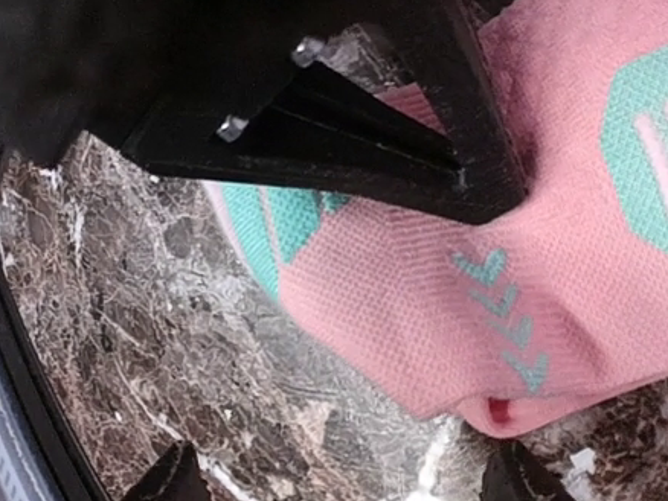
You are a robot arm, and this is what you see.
Please compute the straight-line distance between pixel x=5, y=439 and pixel x=563, y=9.
(A) 9.5 in
(B) 14.3 in
(C) 21.5 in
(D) 32.4 in
B
please estimate depth for pixel x=633, y=315
(A) 6.6 in
(B) 3.9 in
B
What distance separates pixel x=586, y=270 from the camera?
(A) 8.5 in
(B) 2.0 in
(C) 17.6 in
(D) 4.1 in
D
Find which of pixel x=563, y=9 and pixel x=5, y=439 lies farther from the camera.
(A) pixel x=563, y=9
(B) pixel x=5, y=439
B
What's the as-the-crow-flies distance from pixel x=633, y=315 to pixel x=586, y=270?
0.6 in
What's the camera depth reading for pixel x=577, y=197?
(A) 4.1 in
(B) 6.3 in
A
Estimate the distance from the camera to pixel x=645, y=119.
(A) 7.1 in
(B) 3.6 in
B
how far away is pixel x=77, y=201 from the camera in this shot
(A) 3.2 in
(B) 6.5 in
(C) 4.6 in
(D) 9.3 in
D
